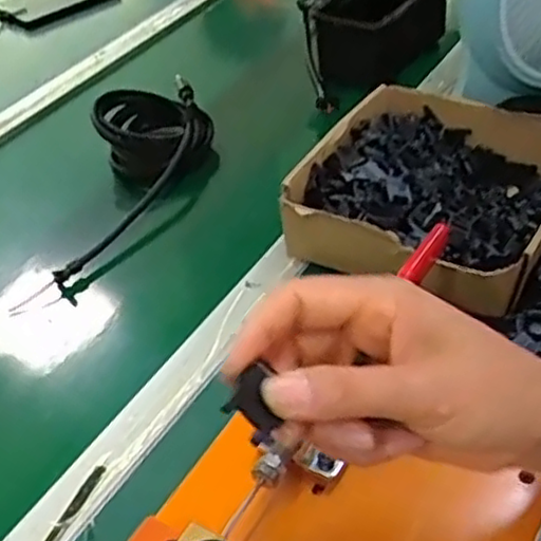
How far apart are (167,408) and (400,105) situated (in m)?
0.379

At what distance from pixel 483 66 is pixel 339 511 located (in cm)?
56.5

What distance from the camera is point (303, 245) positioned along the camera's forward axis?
638mm

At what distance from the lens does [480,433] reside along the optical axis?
27.8 cm

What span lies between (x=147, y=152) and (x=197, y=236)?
1.688 ft

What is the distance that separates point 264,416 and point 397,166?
0.437 m

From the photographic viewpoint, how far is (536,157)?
71.0cm

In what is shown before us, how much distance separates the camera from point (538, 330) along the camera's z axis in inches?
21.58

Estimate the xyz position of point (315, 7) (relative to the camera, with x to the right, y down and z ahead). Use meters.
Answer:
(0.052, -0.295, 0.892)

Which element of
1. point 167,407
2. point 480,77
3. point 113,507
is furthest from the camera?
point 480,77

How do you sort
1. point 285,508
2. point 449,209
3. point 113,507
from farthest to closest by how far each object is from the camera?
point 449,209 > point 113,507 > point 285,508

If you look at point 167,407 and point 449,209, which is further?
point 449,209

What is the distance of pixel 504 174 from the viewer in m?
0.725

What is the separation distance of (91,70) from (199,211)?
1.066 feet

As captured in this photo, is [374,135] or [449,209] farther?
[374,135]

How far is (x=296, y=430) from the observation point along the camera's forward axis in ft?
0.917

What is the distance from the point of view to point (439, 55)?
3.115 feet

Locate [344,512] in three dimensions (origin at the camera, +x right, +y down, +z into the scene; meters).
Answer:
(0.040, 0.129, 0.383)

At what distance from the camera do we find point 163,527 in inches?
13.87

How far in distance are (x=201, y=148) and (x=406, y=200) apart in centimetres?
26.9

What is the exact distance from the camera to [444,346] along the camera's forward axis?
28.4 cm

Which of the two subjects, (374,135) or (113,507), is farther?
(374,135)

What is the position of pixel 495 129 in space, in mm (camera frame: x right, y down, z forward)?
(210, -129, 714)
